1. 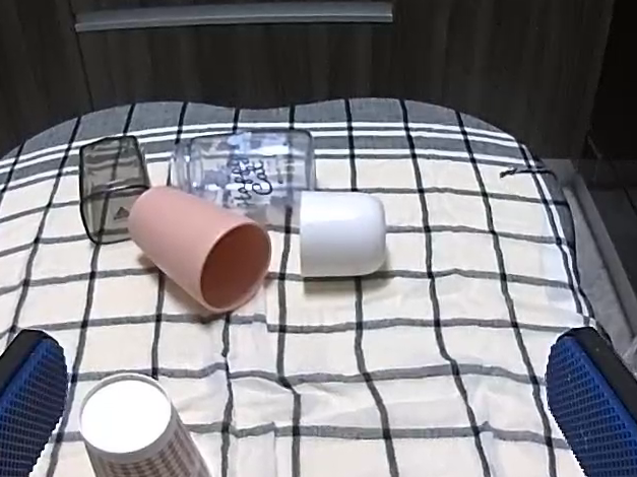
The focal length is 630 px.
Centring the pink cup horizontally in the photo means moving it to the right.
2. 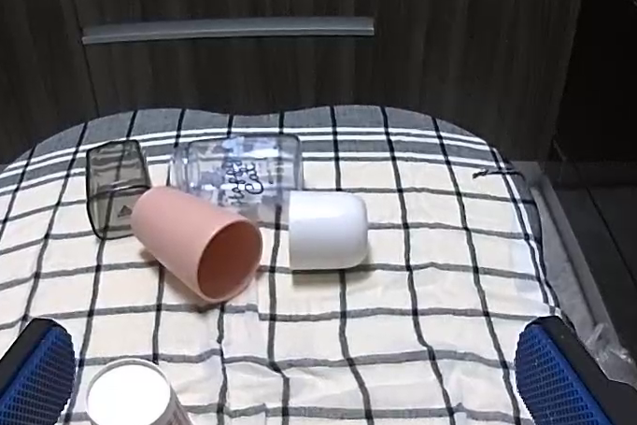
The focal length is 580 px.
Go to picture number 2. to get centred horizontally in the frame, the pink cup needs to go right.
